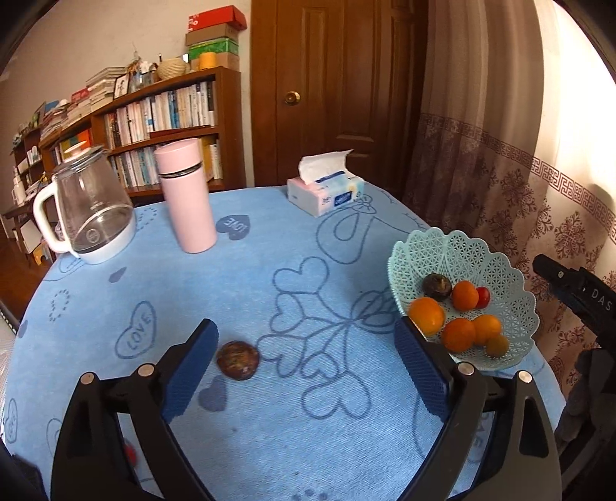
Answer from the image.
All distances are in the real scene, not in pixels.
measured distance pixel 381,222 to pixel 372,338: 23.5 cm
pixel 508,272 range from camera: 24.2 cm
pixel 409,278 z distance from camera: 28.2 cm
